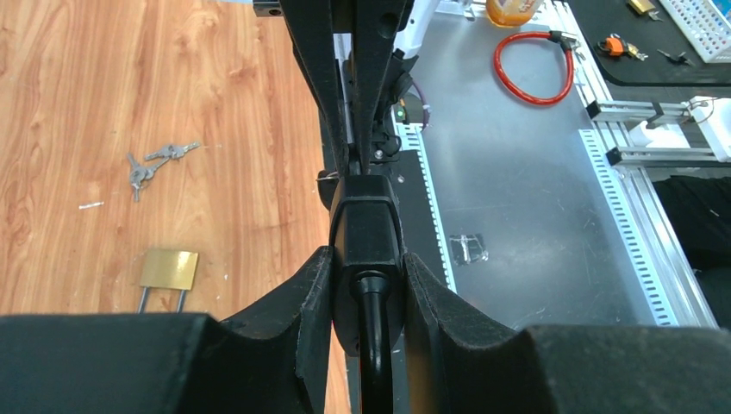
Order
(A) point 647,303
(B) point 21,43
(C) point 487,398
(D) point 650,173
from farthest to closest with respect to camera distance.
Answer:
(D) point 650,173, (A) point 647,303, (B) point 21,43, (C) point 487,398

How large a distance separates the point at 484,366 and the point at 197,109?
589 mm

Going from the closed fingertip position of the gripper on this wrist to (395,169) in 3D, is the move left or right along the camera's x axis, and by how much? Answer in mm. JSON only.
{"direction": "right", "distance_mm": 37}

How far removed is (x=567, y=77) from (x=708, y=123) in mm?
307

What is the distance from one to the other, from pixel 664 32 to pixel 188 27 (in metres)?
1.14

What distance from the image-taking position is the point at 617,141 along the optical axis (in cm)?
73.6

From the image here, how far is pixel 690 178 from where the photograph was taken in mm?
862

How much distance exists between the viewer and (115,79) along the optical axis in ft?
1.73

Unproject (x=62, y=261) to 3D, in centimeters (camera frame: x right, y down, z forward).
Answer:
(-35.6, 5.8, 42.3)

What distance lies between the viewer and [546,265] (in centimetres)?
57.9

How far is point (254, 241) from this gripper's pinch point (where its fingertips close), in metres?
0.37

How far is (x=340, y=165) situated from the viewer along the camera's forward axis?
7.16 inches

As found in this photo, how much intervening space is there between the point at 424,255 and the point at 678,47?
38.11 inches

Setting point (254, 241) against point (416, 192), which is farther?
point (416, 192)

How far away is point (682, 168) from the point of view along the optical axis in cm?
80.1

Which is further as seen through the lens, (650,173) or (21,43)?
(650,173)

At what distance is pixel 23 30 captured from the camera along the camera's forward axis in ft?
1.72

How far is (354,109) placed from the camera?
0.545ft

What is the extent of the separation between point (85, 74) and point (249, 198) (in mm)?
296

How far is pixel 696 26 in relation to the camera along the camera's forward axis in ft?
3.19

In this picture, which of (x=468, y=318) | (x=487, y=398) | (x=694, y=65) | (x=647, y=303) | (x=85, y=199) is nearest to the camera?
(x=487, y=398)

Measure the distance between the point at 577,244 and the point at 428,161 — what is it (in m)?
0.28

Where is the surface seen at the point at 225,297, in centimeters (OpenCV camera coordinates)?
(-17.8, 10.5, 45.1)

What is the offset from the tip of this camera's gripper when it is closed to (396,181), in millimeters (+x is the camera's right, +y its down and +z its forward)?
(39, -63, 422)

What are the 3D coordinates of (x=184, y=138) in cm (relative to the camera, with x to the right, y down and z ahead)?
(-26.3, -10.2, 51.8)

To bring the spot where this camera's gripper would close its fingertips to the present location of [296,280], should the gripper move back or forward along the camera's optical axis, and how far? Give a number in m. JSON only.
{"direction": "back", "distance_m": 0.043}

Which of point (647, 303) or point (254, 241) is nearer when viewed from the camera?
point (254, 241)
